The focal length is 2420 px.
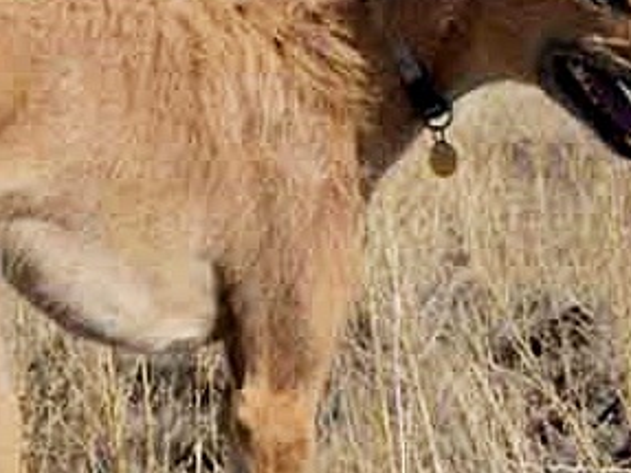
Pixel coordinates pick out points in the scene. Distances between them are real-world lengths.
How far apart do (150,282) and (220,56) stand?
2.32 ft

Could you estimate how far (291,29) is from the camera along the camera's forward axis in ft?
22.9

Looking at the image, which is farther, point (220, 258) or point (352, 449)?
point (352, 449)

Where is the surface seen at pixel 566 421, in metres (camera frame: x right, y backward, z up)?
(0.84, -8.10, -0.62)

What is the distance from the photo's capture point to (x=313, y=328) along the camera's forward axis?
255 inches

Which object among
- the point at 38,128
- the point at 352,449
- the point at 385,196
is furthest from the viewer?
the point at 385,196

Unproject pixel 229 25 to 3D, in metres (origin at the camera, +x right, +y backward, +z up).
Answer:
(-0.24, -6.82, 0.60)

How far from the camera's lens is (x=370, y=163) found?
22.9 feet

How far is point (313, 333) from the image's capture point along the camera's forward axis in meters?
6.48

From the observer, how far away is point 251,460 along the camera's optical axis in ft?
21.3

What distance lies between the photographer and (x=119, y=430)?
21.9 ft

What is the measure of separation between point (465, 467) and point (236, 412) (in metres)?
1.49

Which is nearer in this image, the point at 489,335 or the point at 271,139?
the point at 271,139

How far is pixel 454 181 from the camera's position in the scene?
10.7 m

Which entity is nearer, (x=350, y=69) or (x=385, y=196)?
(x=350, y=69)

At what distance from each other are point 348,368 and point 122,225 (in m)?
2.46

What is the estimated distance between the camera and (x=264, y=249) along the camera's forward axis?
6.51 m

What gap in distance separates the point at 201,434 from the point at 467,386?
2.93 feet

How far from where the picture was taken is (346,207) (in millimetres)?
6729

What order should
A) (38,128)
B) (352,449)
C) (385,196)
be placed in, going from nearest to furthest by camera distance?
(38,128) < (352,449) < (385,196)

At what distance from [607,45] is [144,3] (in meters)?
1.32

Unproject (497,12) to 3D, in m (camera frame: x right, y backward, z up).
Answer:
(0.52, -6.97, 0.64)

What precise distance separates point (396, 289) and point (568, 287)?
89.3 inches
